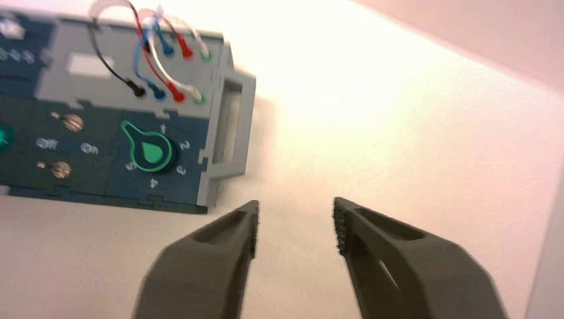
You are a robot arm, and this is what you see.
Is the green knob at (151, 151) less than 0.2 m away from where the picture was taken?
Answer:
no
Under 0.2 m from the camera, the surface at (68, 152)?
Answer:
no
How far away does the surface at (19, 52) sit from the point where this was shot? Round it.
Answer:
roughly 0.33 m
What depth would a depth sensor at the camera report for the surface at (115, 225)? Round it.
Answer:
roughly 0.38 m
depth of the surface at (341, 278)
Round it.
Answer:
roughly 0.38 m
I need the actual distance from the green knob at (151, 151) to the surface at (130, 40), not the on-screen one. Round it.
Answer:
roughly 0.16 m
